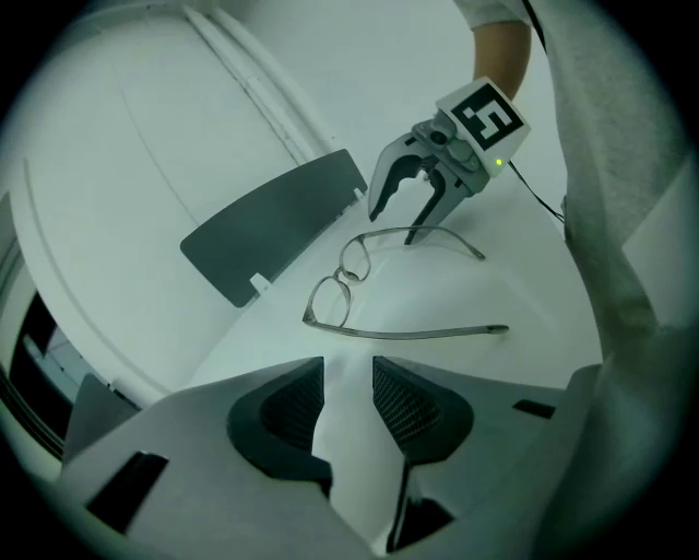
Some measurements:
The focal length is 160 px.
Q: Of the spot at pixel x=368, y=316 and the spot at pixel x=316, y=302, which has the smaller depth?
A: the spot at pixel x=368, y=316
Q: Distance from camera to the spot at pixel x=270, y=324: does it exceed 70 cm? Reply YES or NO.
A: NO
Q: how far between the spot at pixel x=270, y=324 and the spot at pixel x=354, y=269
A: 19.1 cm
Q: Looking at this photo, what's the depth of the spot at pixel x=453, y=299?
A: 13.5 cm
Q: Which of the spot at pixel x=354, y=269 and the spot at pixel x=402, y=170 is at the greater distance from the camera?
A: the spot at pixel x=354, y=269
